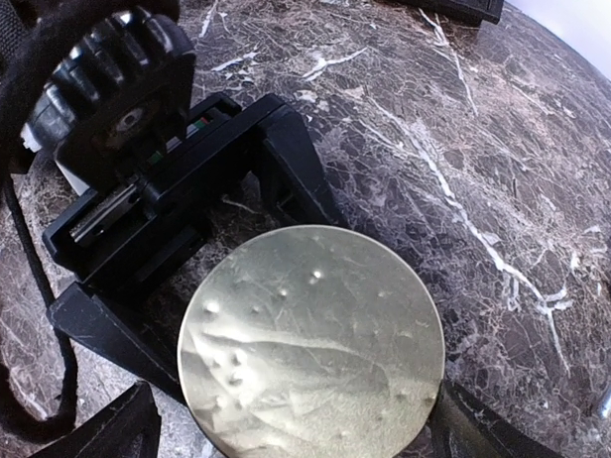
Guess how far pixel (157, 441) is from the lens.
[A] 1.9 centimetres
[B] 4.1 centimetres
[C] 9.0 centimetres
Answer:
C
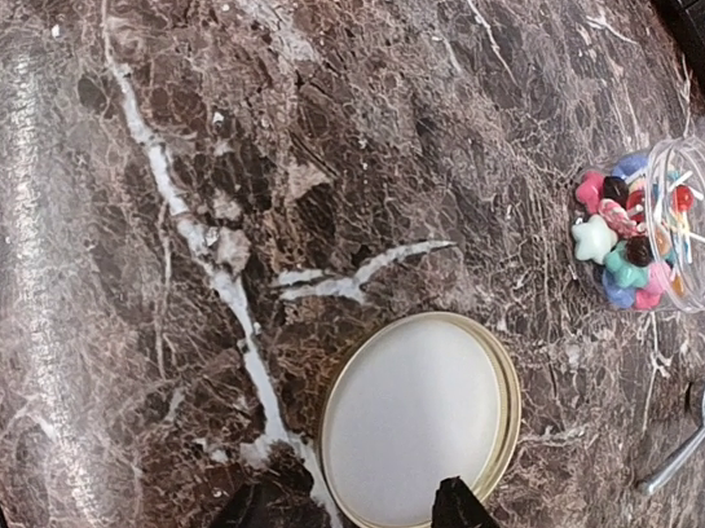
Guess how far pixel (144, 240) is from the lens.
[A] 4.1 centimetres
[B] 22.0 centimetres
[C] 7.2 centimetres
[D] 12.6 centimetres
Answer:
D
